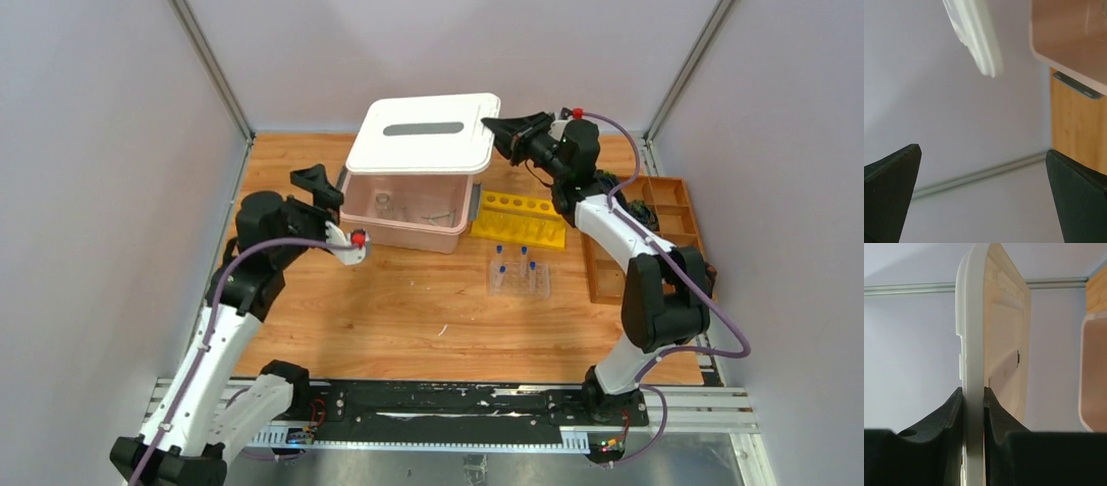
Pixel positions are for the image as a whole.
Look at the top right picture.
Q: Fingertips to the white lid at (975, 36): how far?
(1) 97 mm
(2) 155 mm
A: (1) 97 mm
